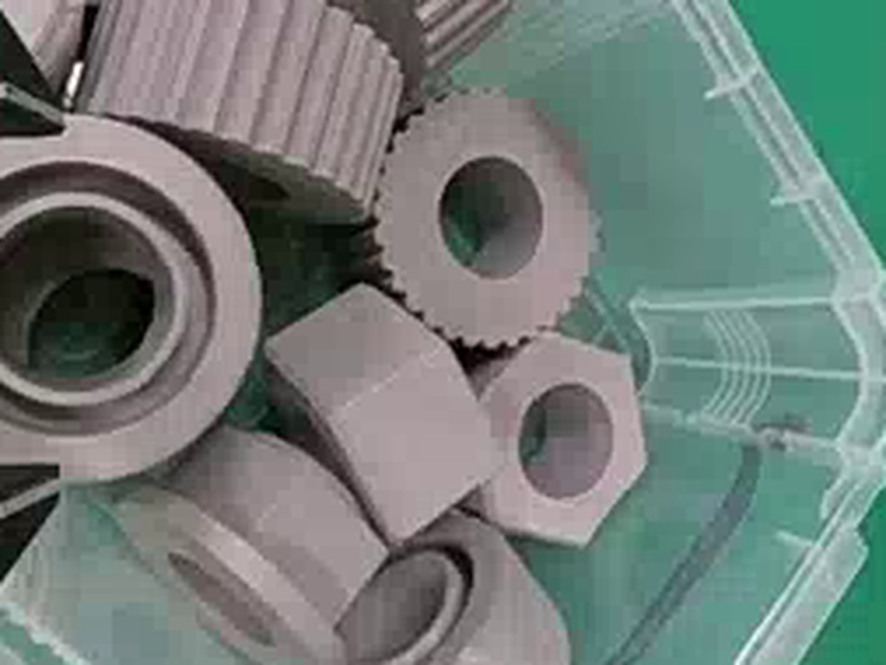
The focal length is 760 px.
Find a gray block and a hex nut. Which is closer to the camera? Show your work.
Gray block: pixel (393, 400), depth ~ 25.3 cm
Hex nut: pixel (562, 481), depth ~ 34.2 cm
Compare the depths: 25.3 < 34.2
Closer to the camera: gray block
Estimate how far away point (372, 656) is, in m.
0.281
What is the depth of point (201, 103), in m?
0.211
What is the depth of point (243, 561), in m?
0.227
